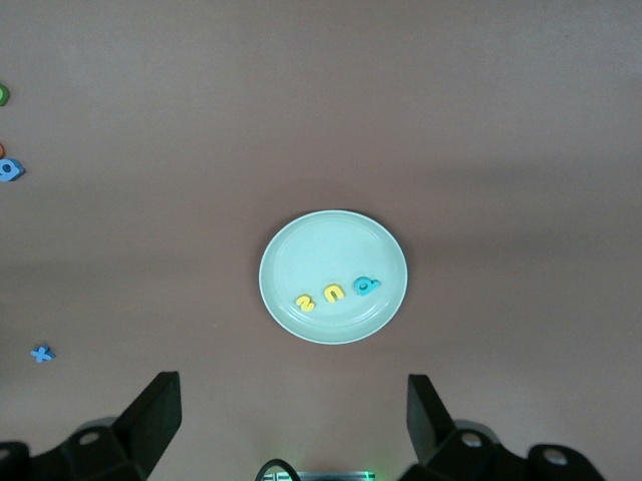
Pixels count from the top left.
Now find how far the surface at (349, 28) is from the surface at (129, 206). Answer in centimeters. 35.5 centimeters
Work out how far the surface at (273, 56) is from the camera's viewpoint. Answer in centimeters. 44.9 centimeters
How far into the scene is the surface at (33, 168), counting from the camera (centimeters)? 49.5 centimeters
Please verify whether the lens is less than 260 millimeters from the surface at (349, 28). no
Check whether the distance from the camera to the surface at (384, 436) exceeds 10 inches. yes
